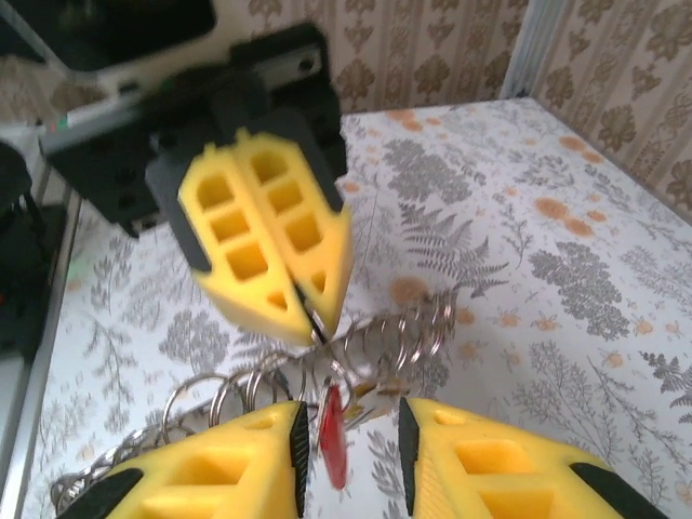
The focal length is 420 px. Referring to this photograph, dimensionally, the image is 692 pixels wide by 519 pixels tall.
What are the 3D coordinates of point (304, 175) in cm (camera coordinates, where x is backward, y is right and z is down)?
(-13.1, -1.4, -2.6)

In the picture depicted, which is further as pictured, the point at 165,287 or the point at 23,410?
the point at 165,287

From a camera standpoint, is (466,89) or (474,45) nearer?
(474,45)

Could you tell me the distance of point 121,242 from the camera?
0.45 meters

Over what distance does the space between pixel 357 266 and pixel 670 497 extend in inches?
12.15

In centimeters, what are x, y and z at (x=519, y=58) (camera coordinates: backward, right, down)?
(-75.7, 30.8, -36.2)

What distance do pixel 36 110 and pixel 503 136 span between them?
0.68 m

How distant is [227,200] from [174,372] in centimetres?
26.2

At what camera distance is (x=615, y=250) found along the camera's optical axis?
0.48m

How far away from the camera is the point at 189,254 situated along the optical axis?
4.78 inches

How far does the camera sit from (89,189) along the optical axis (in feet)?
0.46

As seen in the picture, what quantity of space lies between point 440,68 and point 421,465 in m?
0.78

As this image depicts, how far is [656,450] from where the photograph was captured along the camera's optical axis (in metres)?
0.32

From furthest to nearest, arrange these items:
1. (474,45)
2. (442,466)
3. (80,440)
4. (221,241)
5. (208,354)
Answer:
(474,45)
(208,354)
(80,440)
(221,241)
(442,466)

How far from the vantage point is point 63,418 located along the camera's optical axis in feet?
1.03

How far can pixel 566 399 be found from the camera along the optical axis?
1.138 ft

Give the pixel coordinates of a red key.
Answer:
[332,438]

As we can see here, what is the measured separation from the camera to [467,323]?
395 millimetres
